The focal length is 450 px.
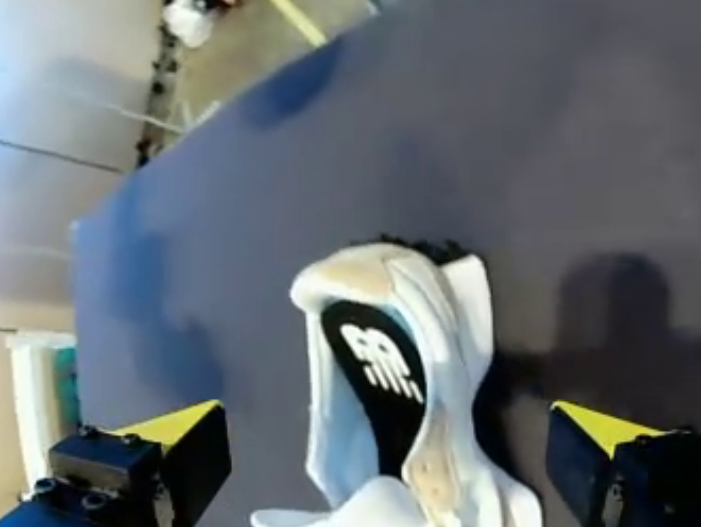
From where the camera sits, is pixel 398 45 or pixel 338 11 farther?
pixel 338 11

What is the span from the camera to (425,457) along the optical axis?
0.622 ft

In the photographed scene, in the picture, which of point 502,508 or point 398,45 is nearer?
point 502,508

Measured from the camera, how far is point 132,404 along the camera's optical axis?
1.917 feet

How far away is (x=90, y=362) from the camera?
2.310ft

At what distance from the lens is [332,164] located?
1.266 feet

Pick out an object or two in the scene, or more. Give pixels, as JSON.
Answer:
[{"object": "shoe", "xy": [404, 464]}]

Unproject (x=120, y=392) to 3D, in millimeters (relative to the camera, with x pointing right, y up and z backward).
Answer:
(-360, -201, -615)

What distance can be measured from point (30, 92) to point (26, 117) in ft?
0.433

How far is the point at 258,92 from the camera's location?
467 millimetres

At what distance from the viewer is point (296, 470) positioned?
14.98 inches

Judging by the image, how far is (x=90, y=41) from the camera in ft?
6.196

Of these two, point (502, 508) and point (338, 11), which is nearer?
point (502, 508)

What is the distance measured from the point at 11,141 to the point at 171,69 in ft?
3.455

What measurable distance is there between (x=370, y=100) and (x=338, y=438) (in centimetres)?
27.0

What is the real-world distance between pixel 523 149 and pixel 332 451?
0.229 metres

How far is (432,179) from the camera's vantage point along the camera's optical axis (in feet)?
1.063

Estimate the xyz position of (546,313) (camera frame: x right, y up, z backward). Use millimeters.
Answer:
(123, -33, -264)
